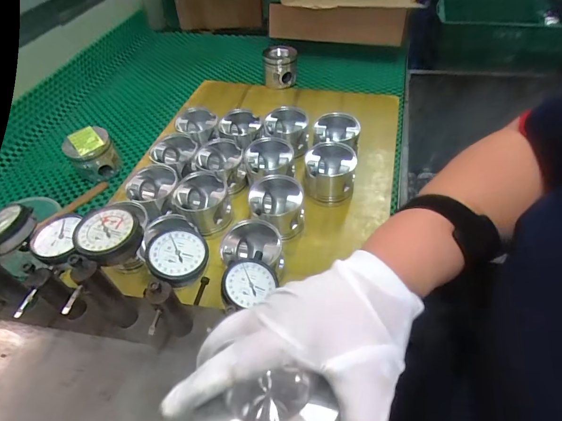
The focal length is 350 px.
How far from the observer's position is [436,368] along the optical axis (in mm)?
229

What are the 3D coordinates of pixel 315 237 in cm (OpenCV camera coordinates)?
(5.9, 4.6, 61.1)

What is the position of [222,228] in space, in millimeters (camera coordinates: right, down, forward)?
(-98, 30, 601)

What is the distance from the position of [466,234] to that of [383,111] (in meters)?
0.823

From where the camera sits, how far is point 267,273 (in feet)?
1.148

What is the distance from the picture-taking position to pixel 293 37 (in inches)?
44.16

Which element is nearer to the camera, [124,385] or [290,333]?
[290,333]

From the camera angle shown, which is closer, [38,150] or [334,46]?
[38,150]

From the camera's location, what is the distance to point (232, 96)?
3.389ft

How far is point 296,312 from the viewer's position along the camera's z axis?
0.699ft

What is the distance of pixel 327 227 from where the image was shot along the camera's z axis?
626 millimetres

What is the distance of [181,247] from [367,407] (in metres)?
0.211

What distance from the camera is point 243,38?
1.388 meters

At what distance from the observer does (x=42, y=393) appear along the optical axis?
0.316 meters

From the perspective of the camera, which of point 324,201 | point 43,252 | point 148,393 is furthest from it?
point 324,201

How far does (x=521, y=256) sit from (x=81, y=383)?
1.185ft

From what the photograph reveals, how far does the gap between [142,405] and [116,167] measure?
0.578 meters

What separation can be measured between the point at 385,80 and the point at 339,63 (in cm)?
21.6

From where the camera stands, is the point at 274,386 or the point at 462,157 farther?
the point at 462,157

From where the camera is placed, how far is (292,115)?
74.5 cm

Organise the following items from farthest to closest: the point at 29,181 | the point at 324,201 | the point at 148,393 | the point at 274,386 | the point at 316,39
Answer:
the point at 316,39
the point at 29,181
the point at 324,201
the point at 148,393
the point at 274,386

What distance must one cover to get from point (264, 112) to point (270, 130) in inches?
13.06

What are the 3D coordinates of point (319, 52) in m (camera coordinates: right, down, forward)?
(0.123, -0.502, 1.125)
